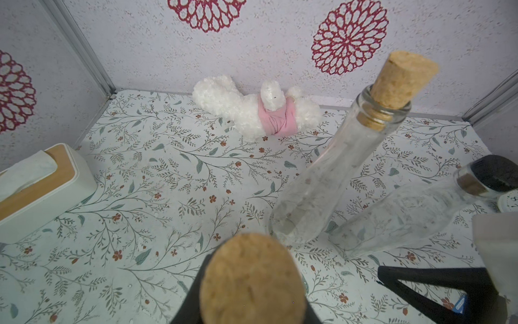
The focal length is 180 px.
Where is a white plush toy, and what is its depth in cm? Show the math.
Position in the image: (268, 114)
Edges: (197, 104), (320, 117)
Size in pixels = sqrt((320 - 197)^2 + (117 - 104)^2) = 124 px
Physical size: about 30.0 cm
Distance = focal length * physical size / size in pixels = 180 * 30.0 / 124 = 43.5 cm
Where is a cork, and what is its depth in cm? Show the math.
Position in the image: (272, 289)
Edges: (203, 278), (300, 278)
Size in pixels = 300 - 203 = 97 px
Physical size: about 3.2 cm
Distance = focal length * physical size / size in pixels = 180 * 3.2 / 97 = 5.9 cm
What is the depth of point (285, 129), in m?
0.441
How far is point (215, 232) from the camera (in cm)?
37.4
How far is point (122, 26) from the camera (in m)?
0.488
